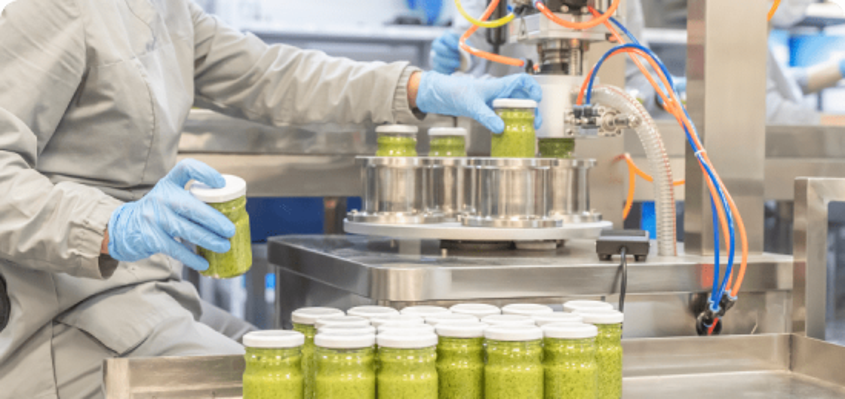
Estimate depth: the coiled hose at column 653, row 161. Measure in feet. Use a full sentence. The scene depth at the coiled hose at column 653, row 161 is 5.8 feet.
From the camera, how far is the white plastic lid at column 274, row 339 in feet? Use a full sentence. The estimated depth of the white plastic lid at column 274, row 339 from the camera is 4.3 feet.
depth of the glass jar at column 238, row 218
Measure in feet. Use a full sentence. The depth of the glass jar at column 238, row 218 is 5.0 feet.
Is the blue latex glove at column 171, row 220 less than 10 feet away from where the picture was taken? Yes.
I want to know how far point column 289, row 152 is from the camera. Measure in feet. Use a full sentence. The image puts point column 289, row 152 at a depth of 7.2 feet.
